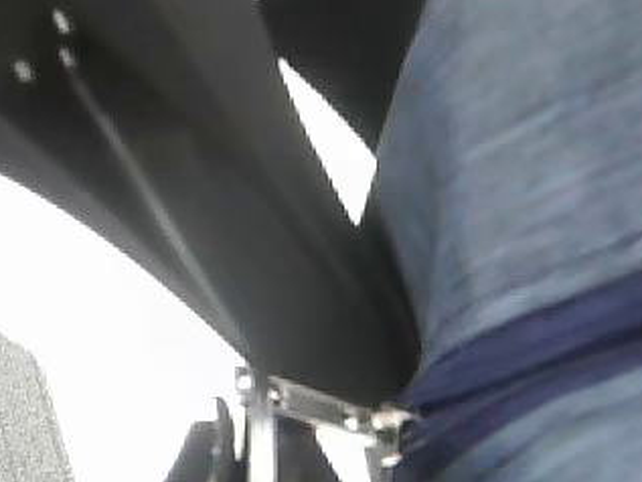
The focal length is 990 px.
1. If I'm looking through this camera, how far away is the surface at (225, 472)? Reply in plain English.
It's about 9.9cm away.
2. Camera distance of the surface at (100, 452)? Reply in plain English.
About 34.9cm from the camera.
3. Give me the depth of the surface at (41, 458). Reply in plain English.
Estimated at 127.6cm.
4. I'd like the distance from the camera to the surface at (302, 436). Reply in plain English.
10.9cm, roughly.
5. How far does the camera sit from the surface at (49, 296)? Reply in plain English.
Somewhere near 39.7cm.
6. Would the surface at (148, 33) be more than 5cm from the camera in this shot?
Yes
